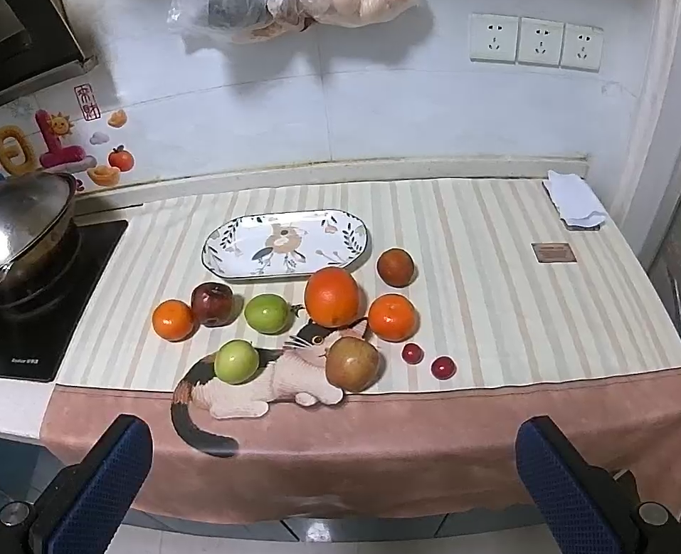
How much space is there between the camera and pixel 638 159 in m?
0.67

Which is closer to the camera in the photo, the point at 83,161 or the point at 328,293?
the point at 328,293

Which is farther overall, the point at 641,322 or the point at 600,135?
the point at 600,135

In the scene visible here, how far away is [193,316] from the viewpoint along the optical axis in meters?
0.62

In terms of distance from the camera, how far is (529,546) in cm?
97.1

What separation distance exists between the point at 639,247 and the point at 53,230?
114.2cm

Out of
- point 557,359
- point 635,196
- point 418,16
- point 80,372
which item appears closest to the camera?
point 557,359

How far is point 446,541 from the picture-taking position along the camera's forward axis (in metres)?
1.02

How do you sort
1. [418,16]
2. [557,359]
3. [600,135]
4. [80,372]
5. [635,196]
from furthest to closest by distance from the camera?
[600,135] → [635,196] → [418,16] → [80,372] → [557,359]

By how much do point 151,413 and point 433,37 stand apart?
73.2 centimetres

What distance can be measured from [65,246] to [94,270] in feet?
0.26

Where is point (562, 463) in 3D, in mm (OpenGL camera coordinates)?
(52, -43, -87)

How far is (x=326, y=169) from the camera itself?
2.791 feet

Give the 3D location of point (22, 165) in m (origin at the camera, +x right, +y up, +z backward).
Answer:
(-0.739, 0.269, -0.808)

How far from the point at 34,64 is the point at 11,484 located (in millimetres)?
1124

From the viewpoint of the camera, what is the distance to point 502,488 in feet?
1.79

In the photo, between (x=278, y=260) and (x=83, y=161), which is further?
(x=83, y=161)

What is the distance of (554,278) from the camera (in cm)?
64.3

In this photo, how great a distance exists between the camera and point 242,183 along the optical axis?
86.9 centimetres

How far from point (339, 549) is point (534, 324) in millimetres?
855

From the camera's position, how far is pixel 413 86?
731 mm

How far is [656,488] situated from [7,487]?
1.64 meters

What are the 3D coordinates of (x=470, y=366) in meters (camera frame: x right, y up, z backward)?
(0.170, -0.115, -0.547)
